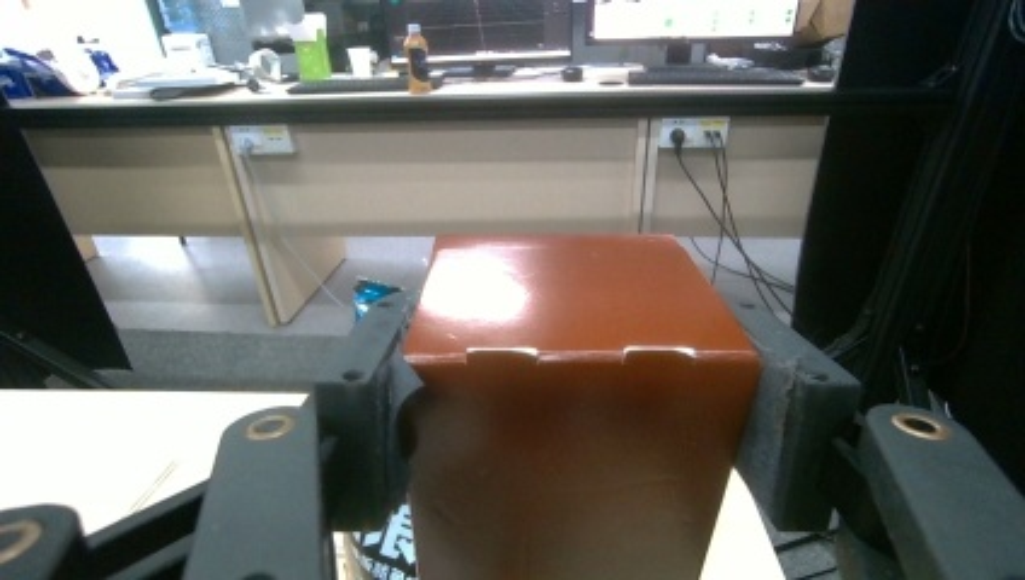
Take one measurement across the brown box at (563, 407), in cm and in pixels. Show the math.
Physical size ≈ 5.0 cm
Edges: (410, 409), (748, 405)
Size in pixels = sqrt((748 - 410)^2 + (409 - 405)^2) = 338 px
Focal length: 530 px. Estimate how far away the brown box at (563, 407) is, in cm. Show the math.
Distance from the camera = focal length * physical size / size in pixels = 530 * 5.0 / 338 = 7.8 cm
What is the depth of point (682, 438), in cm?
8.1
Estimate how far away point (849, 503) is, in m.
0.068
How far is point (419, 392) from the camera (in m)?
0.074
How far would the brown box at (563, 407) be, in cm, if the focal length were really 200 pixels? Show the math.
Distance from the camera = focal length * physical size / size in pixels = 200 * 5.0 / 338 = 3.0 cm
